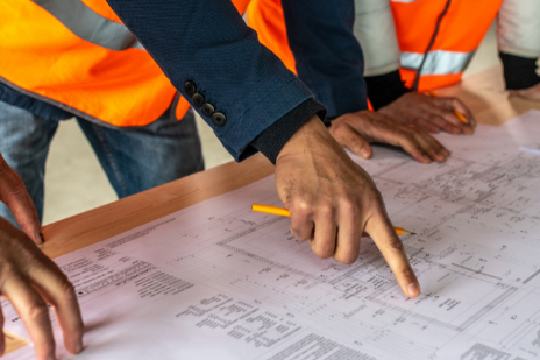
**What does the yellow pencil at pixel (288, 214) measure across?**
7 mm

**Can u tell how long the yellow pencil at pixel (288, 214) is**
185 mm

**Guess how far the yellow pencil at pixel (288, 214) is from the lens.**
1041 mm

